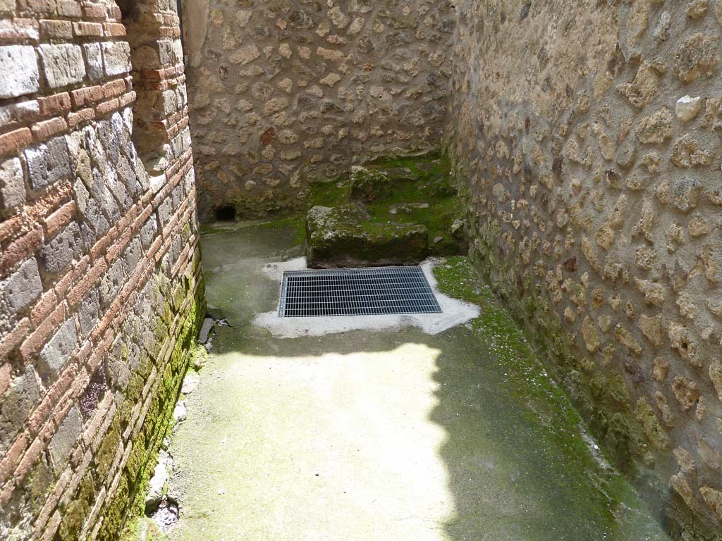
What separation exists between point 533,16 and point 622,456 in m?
2.61

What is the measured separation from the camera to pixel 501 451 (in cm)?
262

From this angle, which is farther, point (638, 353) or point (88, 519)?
point (638, 353)

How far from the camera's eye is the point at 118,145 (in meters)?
2.15

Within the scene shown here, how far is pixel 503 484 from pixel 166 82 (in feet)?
8.40

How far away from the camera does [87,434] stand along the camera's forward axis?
1.82m

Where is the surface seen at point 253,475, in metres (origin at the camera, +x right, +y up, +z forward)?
(-0.48, -0.93, 2.46)

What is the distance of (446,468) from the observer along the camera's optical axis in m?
2.52

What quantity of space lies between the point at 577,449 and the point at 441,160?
11.5 ft

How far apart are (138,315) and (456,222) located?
317cm

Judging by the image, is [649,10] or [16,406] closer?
[16,406]

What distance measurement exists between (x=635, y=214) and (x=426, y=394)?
56.0 inches

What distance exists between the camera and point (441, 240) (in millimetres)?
4883

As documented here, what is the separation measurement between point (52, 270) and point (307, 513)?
4.54 feet

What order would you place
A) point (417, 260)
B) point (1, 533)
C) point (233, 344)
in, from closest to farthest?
point (1, 533) → point (233, 344) → point (417, 260)

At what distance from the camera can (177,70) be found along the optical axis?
305cm

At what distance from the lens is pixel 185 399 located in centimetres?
298

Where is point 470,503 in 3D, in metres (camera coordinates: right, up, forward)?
(0.47, -1.00, 2.34)

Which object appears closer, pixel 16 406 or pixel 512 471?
pixel 16 406

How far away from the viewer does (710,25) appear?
192cm

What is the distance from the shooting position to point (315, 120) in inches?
217

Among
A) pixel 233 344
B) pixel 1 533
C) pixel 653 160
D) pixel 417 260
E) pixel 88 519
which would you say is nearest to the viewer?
pixel 1 533

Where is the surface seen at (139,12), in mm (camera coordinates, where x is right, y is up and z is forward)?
(-1086, 1270, 2686)
